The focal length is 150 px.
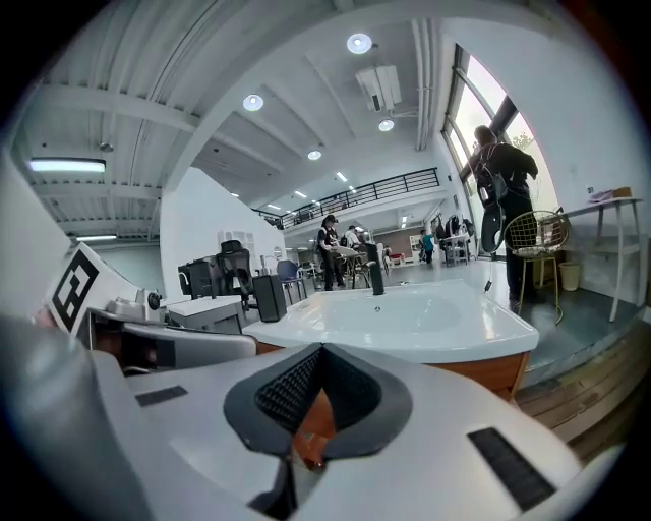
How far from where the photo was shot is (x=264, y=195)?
7.65 m

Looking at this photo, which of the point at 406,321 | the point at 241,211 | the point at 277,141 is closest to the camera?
the point at 406,321

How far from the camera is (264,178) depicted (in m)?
7.18

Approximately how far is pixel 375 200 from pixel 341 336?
6286 mm

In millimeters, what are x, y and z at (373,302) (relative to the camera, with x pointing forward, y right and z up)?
(491, 161, -116)

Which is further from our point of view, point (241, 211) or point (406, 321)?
point (241, 211)

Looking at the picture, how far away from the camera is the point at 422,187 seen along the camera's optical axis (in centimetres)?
483.9

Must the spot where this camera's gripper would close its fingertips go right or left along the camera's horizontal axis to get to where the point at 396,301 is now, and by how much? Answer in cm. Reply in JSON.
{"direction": "right", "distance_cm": 22.9}

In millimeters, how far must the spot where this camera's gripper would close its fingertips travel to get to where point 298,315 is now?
360

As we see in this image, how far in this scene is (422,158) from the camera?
4679mm

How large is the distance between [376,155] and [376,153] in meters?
0.09

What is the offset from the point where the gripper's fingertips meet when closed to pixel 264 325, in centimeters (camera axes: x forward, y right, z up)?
(28.2, -15.6, -10.2)

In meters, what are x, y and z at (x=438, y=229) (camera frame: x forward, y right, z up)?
(4.275, 3.693, 1.247)

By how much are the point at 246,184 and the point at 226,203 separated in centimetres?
471.7

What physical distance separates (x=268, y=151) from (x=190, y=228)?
5.33 meters

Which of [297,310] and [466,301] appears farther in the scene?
[297,310]

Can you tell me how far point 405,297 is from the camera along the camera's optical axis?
1.454ft

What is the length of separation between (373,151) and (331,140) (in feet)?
6.18

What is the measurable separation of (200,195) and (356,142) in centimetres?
626.1

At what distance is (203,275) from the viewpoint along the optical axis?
2101mm

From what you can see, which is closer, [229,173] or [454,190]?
[454,190]

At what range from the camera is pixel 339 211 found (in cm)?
633.2

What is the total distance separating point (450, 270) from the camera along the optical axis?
2.88m

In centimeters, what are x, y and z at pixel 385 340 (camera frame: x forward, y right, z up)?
(22.7, 9.6, -11.7)

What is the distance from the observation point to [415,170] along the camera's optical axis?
4916mm

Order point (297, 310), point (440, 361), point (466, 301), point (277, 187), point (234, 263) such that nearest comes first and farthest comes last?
point (440, 361)
point (466, 301)
point (297, 310)
point (234, 263)
point (277, 187)

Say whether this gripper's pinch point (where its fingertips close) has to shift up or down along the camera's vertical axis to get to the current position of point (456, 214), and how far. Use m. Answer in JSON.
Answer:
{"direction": "up", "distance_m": 1.788}
